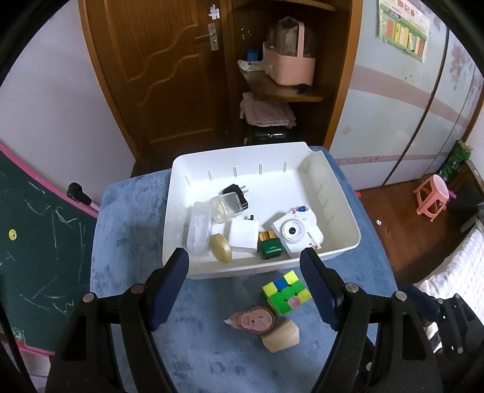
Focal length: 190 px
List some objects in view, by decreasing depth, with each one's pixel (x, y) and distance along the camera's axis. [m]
pink storage box: [285, 70], 0.604 m
white plastic bin: [278, 179], 0.424 m
black power plug: [240, 191], 0.379 m
clear plastic container: [224, 207], 0.350 m
white power adapter: [243, 234], 0.322 m
white instant camera: [298, 230], 0.312 m
clear plastic container: [199, 235], 0.307 m
green battery pack: [269, 246], 0.300 m
brown oval object: [220, 246], 0.298 m
brown oval object: [258, 319], 0.251 m
rubik's cube: [284, 294], 0.241 m
beige wooden block: [286, 335], 0.227 m

